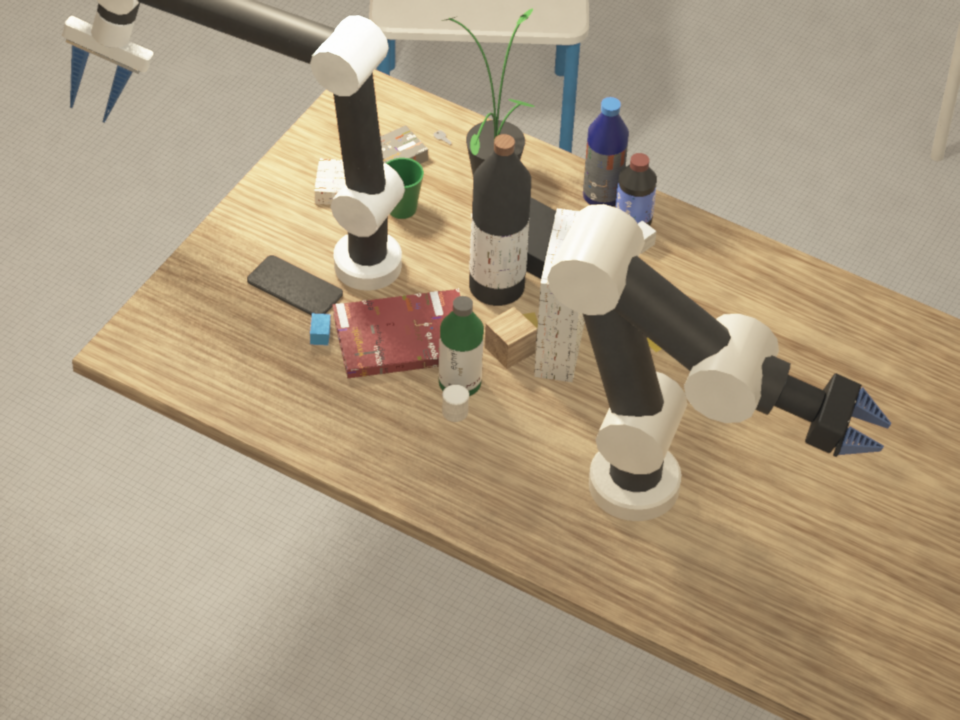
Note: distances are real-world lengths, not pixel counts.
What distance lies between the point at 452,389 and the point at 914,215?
6.414 feet

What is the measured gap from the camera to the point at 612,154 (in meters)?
4.20

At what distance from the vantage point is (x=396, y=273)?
4160 mm

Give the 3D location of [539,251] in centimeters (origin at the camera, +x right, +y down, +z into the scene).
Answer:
(9.3, -16.9, 416.2)

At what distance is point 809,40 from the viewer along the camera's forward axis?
6.00 meters

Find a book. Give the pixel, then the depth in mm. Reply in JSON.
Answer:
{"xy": [392, 332], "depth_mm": 4071}

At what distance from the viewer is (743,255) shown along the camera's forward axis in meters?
4.23

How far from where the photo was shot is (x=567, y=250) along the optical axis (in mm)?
3550

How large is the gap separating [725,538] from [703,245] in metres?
0.59

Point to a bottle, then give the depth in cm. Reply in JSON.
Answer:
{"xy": [605, 155], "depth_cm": 420.3}

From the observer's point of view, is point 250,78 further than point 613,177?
Yes

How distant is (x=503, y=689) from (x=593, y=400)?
0.95 meters

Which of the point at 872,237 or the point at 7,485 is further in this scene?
the point at 872,237

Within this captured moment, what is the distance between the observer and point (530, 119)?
5.80 meters

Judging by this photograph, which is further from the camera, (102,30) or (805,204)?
(805,204)

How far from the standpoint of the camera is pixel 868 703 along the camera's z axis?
366.9 centimetres

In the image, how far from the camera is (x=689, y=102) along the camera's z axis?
5.85 m

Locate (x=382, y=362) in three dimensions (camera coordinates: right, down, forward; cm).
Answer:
(-14.7, 0.4, 403.0)

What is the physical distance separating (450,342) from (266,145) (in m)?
1.89
